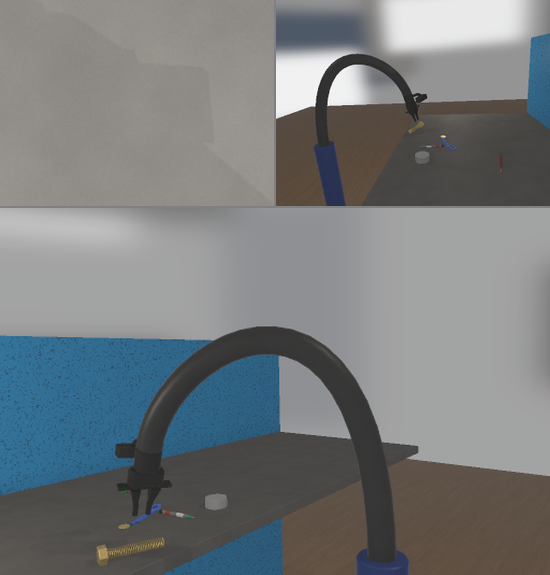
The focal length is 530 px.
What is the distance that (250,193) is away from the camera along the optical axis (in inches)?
6.62

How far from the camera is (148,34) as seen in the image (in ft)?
0.60

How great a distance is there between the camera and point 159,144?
17.7 centimetres

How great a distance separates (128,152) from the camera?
0.18 m

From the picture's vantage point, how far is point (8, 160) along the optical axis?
188 millimetres

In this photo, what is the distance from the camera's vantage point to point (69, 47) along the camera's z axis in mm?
188
